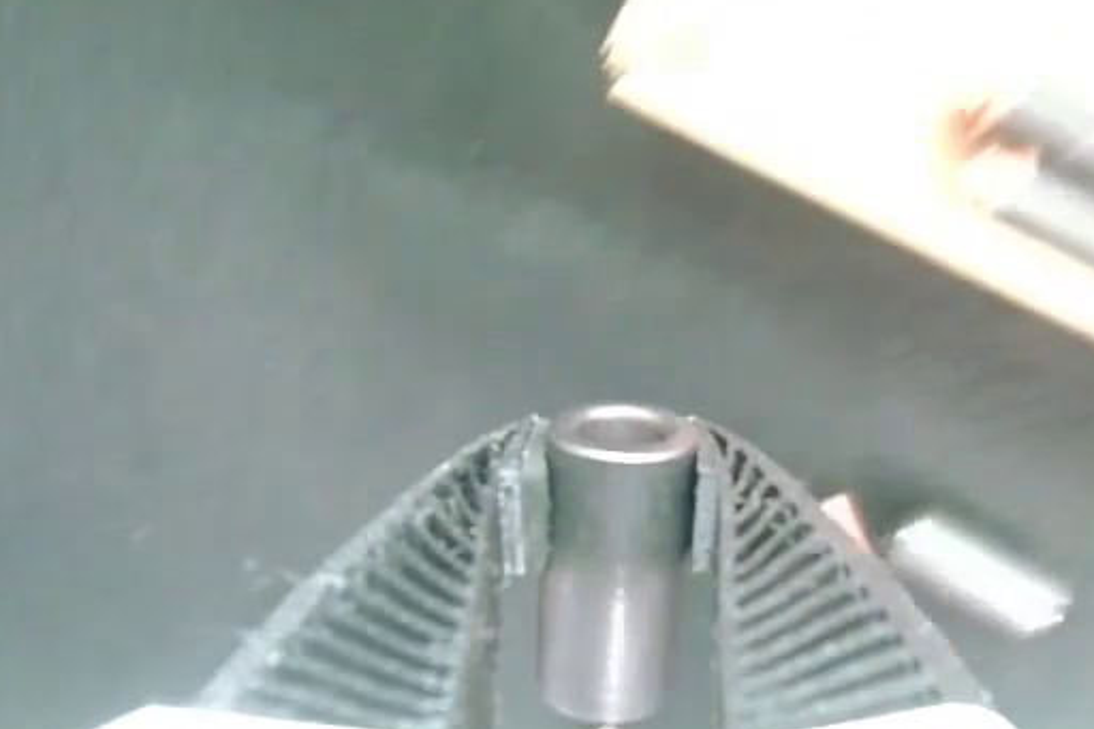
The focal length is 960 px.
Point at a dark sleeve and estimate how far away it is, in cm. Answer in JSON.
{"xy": [603, 574], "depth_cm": 12.0}
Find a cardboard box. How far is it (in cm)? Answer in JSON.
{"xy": [855, 58], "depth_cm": 21.9}
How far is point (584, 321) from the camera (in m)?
0.238
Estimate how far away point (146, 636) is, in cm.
27.0
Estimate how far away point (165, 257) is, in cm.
25.8
